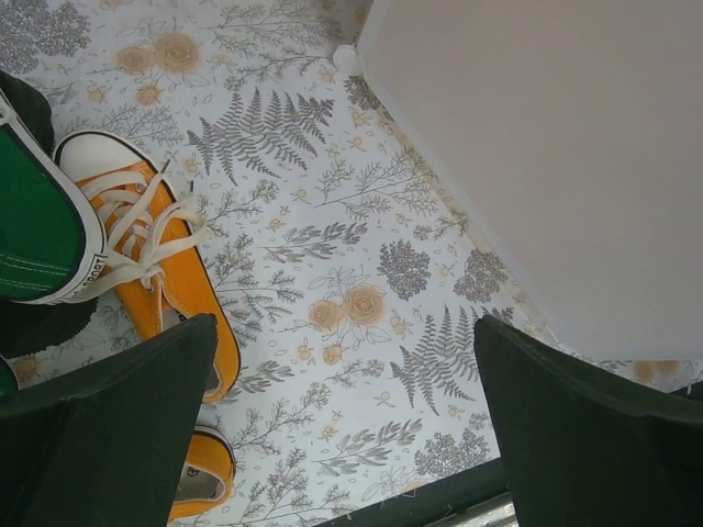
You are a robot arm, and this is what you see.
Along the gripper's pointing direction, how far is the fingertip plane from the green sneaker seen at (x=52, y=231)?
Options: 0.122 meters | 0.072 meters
0.072 meters
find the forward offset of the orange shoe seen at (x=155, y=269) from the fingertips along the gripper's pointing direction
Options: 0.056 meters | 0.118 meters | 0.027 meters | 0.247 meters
0.118 meters
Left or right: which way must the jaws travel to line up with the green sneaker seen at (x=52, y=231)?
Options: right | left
left
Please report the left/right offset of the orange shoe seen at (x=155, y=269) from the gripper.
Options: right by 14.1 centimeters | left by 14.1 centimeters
left by 14.1 centimeters
